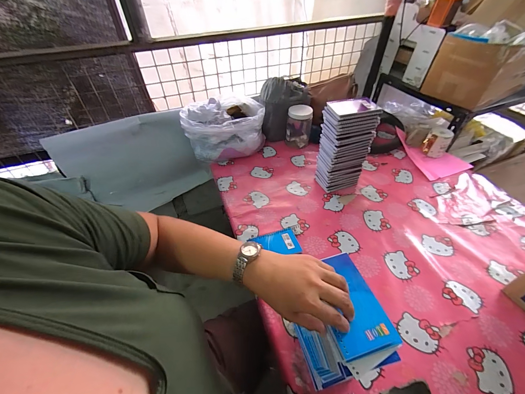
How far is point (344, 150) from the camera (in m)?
0.748
